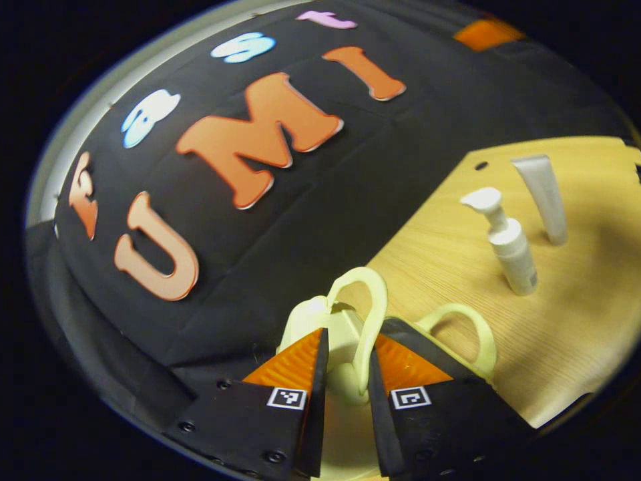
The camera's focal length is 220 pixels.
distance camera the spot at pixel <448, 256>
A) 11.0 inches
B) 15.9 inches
B

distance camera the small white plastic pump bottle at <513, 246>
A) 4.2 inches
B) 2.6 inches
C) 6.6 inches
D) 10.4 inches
C

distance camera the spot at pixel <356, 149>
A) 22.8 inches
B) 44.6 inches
A

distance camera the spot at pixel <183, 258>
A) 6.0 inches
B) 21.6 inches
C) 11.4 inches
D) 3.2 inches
B

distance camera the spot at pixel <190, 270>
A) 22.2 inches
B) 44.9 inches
A

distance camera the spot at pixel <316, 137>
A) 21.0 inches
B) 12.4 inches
A

